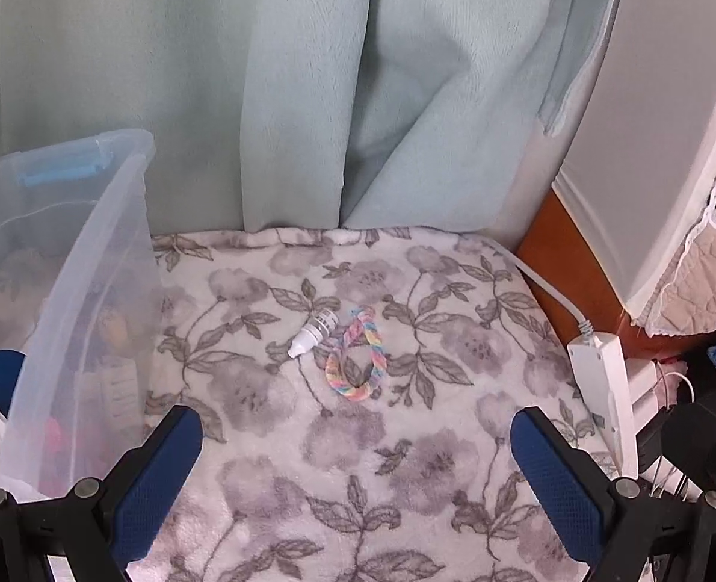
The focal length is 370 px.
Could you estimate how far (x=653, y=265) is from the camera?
0.801 ft

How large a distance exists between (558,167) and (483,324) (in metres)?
0.203

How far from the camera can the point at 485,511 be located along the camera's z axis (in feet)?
0.745

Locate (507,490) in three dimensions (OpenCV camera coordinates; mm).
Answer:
(117, 153, 239)

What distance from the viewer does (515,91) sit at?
23.5cm

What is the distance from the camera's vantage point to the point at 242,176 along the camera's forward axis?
30.3 centimetres

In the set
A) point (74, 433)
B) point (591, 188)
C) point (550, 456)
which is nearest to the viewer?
point (550, 456)

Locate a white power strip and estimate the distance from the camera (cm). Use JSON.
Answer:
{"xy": [606, 390], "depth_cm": 26.6}

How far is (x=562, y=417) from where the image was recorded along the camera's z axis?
0.949 feet

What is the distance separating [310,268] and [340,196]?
0.083 meters

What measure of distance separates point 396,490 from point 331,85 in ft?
0.933

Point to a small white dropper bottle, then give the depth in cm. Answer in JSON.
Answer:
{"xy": [312, 334], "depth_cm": 29.9}

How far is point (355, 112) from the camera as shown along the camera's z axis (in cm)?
28.4

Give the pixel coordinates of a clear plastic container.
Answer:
(73,275)

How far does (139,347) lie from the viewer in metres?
0.245

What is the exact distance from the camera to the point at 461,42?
173 mm

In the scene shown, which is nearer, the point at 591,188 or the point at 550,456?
the point at 550,456

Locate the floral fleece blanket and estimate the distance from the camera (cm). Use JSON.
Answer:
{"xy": [356, 522], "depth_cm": 21.5}

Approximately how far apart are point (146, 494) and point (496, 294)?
381 mm

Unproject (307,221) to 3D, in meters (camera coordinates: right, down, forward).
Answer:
(-0.051, -0.071, 0.372)

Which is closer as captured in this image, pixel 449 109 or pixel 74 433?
pixel 74 433
